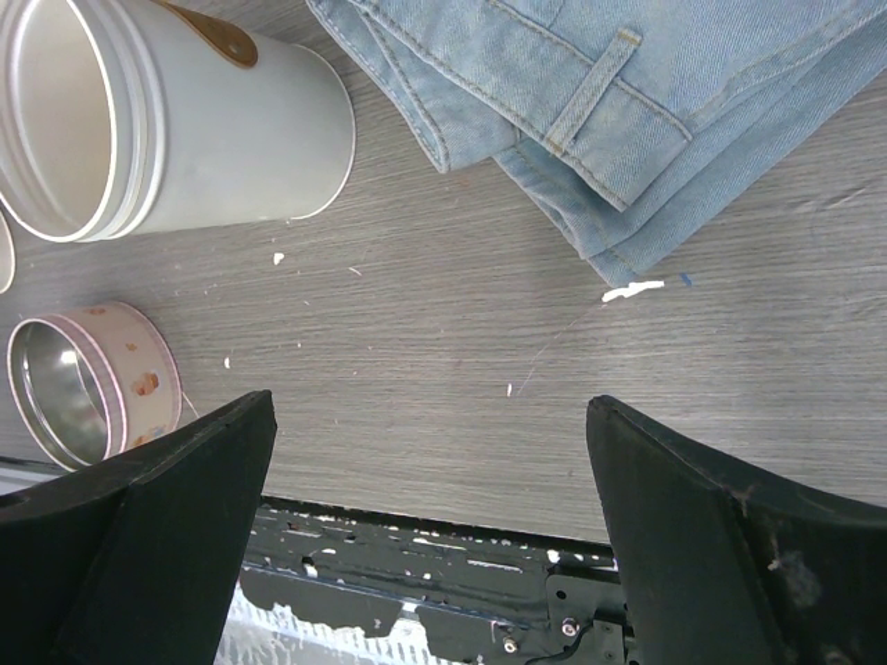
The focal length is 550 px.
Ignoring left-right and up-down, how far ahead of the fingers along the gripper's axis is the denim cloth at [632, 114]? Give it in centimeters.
13.9 cm
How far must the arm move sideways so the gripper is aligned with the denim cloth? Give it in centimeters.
8.6 cm to the right
